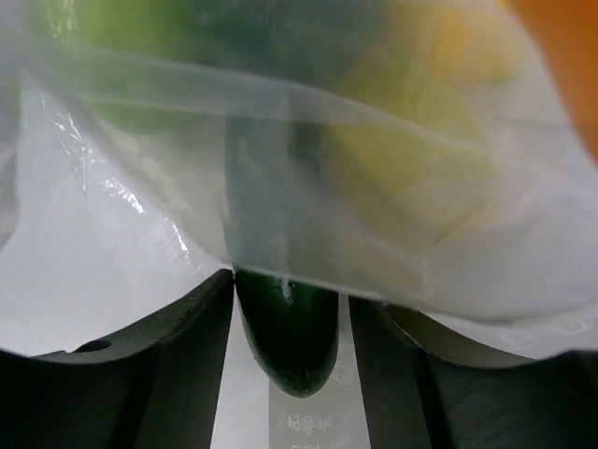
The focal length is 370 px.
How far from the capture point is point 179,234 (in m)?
0.175

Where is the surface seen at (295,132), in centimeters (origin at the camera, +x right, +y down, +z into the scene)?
(-0.1, -4.0, 15.5)

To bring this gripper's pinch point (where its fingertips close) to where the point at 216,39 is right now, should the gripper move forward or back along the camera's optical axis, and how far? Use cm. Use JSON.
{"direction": "forward", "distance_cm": 2.0}

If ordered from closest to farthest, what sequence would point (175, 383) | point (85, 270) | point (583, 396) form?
point (583, 396)
point (175, 383)
point (85, 270)

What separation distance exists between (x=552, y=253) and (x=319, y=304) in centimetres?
11.1

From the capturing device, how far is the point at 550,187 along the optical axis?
0.156 meters

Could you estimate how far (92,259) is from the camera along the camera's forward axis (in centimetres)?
20.4

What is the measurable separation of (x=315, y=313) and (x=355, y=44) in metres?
0.120

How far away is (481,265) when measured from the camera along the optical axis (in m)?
0.155

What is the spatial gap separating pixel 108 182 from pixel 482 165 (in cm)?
18.0

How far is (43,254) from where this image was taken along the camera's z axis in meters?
0.213

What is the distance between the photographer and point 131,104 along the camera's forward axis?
17.2cm

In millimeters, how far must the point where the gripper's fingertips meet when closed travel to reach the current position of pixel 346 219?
35

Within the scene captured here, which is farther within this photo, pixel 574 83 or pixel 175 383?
pixel 574 83

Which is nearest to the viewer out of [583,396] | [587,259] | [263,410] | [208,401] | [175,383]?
[583,396]

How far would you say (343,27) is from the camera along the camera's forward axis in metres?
0.162

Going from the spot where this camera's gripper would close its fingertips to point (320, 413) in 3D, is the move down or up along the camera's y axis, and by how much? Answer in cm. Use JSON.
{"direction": "down", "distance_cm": 6.6}

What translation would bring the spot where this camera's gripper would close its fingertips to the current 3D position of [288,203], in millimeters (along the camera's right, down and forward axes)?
(-1, -30, 2)

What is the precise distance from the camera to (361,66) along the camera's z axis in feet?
0.532

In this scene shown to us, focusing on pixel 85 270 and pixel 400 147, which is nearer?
pixel 400 147

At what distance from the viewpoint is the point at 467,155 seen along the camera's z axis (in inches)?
6.45

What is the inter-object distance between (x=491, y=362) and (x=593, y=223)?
13.3cm

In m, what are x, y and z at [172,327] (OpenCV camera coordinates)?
(-0.030, 0.024, 0.087)

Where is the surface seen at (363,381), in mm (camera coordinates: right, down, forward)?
(21, 51, 122)

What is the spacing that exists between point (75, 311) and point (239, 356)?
102 mm

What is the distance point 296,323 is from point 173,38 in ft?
0.473
